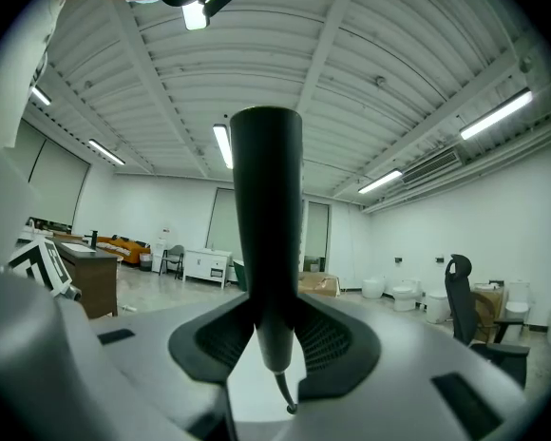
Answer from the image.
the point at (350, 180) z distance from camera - 3202 mm
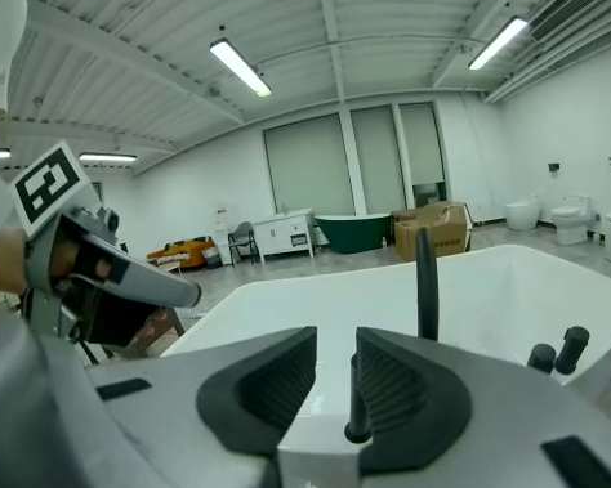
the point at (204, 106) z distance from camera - 2721 mm
